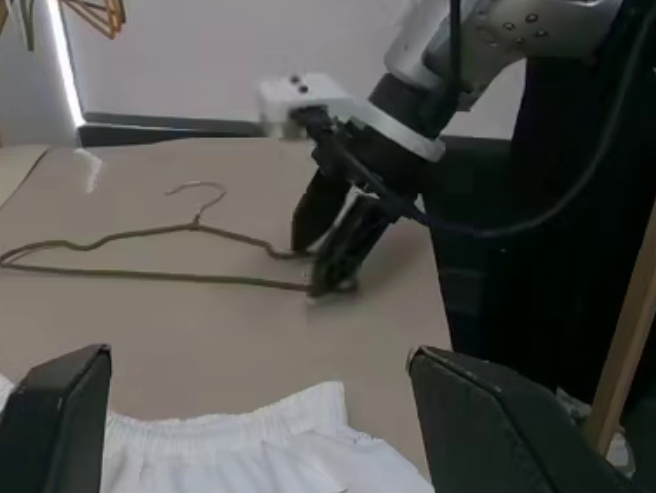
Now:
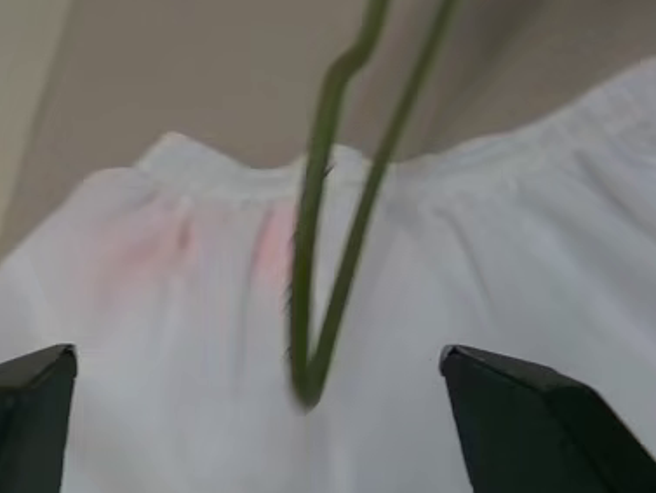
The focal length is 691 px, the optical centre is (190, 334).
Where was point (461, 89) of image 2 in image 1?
[221, 373]
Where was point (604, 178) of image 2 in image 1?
[274, 467]
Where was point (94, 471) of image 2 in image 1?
out of view
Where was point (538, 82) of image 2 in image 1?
[276, 380]
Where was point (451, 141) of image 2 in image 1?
[195, 412]
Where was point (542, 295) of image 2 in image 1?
out of view
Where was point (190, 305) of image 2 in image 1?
out of view
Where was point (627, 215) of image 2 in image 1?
out of view
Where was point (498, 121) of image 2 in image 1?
[236, 404]
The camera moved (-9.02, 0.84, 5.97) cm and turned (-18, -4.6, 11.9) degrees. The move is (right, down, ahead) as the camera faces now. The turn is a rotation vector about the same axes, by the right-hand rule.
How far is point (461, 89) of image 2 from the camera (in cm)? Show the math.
Match in image 1: (221, 373)
Lens distortion: small
With the camera's turn undone = (221, 373) rotated by (18, 4.6, -11.9) degrees = (263, 139)
Parallax in x = 263 - 461 = -198 px
Pixels from centre = 263 - 190 = 73 px
Depth = (focal length × move right - pixels from centre × move ahead) / parallax = (691 × (-9.02) - 73 × 5.97) / (-198) = (-6232.82 - 435.81) / (-198) = -6668.63 / (-198) = 33.7 cm
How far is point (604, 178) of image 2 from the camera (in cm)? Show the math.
Match in image 1: (274, 467)
Lens distortion: too large to triangulate
Depth by eye ≈ 25.5 cm
